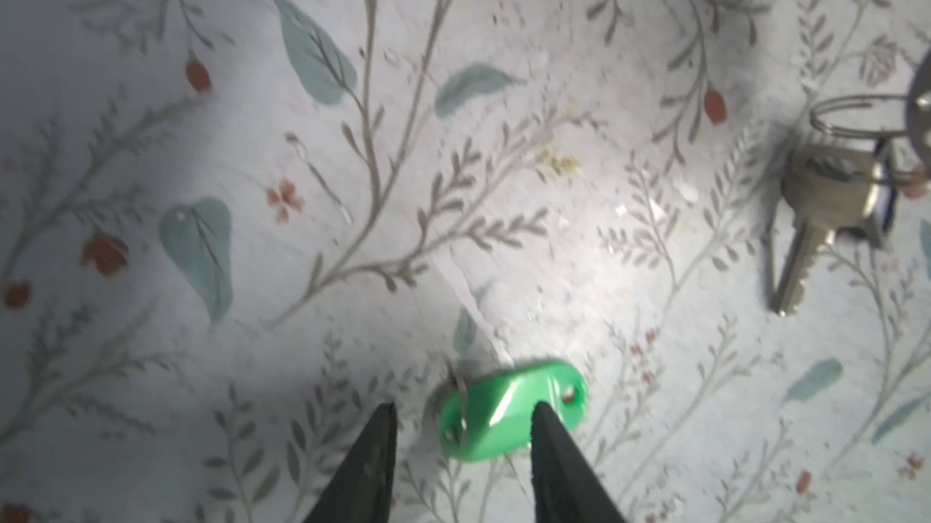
does the tool need to go right to center on the silver key at pixel (812,224)
(Y/N)
Y.
Would the hand remain short of the silver key at pixel (812,224) following a 0.6 inches forward move along its axis? (Y/N)
Y.
